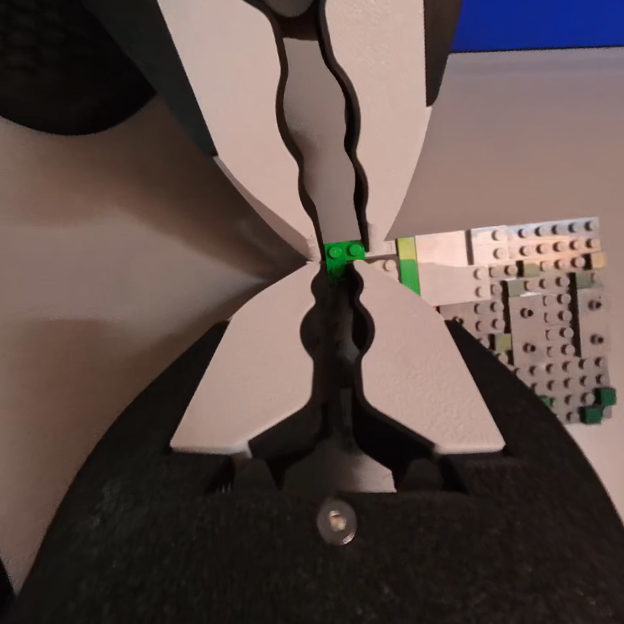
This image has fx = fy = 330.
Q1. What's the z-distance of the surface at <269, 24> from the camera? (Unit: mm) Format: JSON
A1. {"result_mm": 82}

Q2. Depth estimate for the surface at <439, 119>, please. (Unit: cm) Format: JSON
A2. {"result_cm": 21.1}

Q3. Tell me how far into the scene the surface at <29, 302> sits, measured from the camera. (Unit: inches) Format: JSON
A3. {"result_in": 6.9}

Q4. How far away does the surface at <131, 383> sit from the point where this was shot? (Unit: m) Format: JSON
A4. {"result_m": 0.167}

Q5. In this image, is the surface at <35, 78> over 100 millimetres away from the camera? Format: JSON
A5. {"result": true}

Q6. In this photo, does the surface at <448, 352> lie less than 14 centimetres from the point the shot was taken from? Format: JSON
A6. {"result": true}

